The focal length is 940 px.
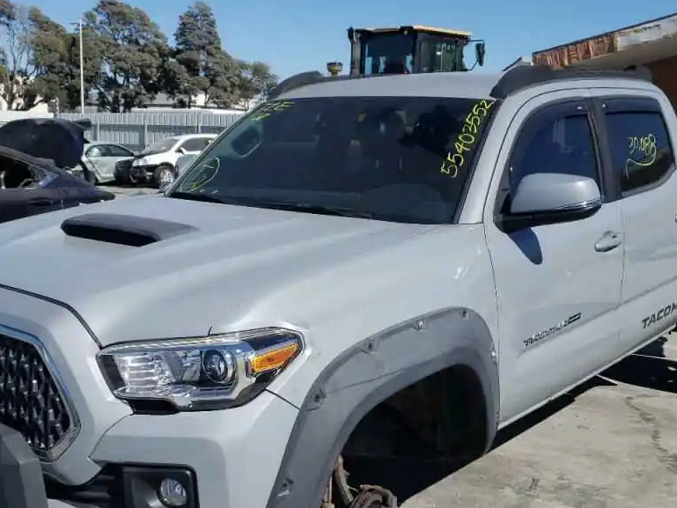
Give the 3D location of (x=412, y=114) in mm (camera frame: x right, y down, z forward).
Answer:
(314, -590, 4073)

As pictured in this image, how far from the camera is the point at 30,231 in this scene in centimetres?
348

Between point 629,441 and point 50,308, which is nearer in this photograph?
point 50,308

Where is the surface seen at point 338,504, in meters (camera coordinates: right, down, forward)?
(0.00, 0.88, 3.25)

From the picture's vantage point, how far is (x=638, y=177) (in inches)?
191

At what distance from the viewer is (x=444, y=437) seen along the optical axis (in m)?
3.51

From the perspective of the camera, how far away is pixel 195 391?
2573 mm

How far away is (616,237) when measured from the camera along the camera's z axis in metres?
4.43

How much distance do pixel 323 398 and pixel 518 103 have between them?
5.97 feet

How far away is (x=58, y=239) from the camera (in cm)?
331

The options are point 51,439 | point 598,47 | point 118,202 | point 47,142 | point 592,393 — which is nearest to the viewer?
point 51,439

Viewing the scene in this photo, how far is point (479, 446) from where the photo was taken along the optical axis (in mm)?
3478

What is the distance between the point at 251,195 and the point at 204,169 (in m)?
0.54

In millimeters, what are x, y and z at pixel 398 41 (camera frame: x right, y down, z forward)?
(1140, -4049, 18413)

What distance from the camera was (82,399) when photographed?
2.53 m

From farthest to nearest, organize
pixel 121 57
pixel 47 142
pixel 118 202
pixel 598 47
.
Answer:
1. pixel 121 57
2. pixel 598 47
3. pixel 47 142
4. pixel 118 202

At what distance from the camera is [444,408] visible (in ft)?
11.4

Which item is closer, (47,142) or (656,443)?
(656,443)

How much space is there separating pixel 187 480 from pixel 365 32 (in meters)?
17.2

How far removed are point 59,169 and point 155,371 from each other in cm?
747

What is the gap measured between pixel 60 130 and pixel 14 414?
818 centimetres

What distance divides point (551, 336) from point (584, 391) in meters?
2.46

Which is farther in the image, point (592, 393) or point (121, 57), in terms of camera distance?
point (121, 57)
